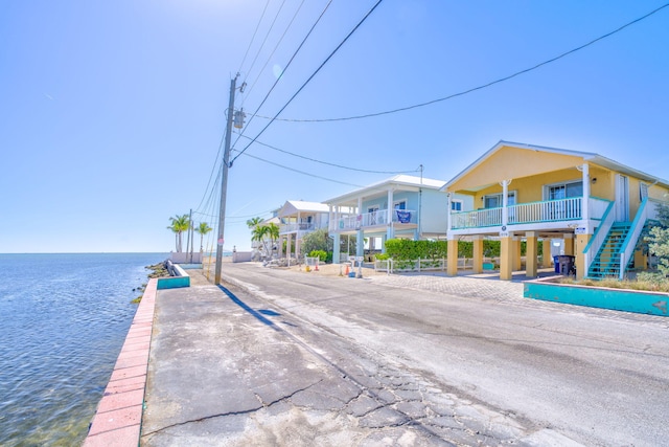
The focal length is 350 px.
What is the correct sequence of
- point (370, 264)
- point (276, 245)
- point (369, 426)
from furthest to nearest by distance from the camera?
point (276, 245), point (370, 264), point (369, 426)

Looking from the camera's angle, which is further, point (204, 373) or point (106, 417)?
point (204, 373)

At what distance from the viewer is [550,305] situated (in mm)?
9914

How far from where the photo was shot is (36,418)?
4605 millimetres

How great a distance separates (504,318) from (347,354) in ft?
15.4

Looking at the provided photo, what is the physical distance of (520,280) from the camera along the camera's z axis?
52.6 ft

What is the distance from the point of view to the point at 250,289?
565 inches

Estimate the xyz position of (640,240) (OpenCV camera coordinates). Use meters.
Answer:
(11.95, 0.65, 13.62)

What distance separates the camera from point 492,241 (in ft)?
80.8

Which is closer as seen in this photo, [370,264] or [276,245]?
[370,264]

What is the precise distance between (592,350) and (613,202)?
12.1m

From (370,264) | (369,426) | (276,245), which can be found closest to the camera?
(369,426)

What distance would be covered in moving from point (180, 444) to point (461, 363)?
3715mm

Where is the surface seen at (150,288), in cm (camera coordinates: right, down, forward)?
(-685, 241, 1295)

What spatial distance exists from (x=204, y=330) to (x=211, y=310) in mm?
2294

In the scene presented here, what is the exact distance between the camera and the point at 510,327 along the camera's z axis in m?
7.24

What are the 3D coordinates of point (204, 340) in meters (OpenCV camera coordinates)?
(-2.23, 2.01, 5.98)

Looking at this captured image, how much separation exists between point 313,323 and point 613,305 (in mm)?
7797

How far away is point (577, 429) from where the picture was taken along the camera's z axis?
3.15 meters

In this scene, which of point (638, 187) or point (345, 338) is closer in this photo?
point (345, 338)

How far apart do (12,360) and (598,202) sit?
19.3 m

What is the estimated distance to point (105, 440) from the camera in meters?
2.84

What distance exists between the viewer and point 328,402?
3.62m
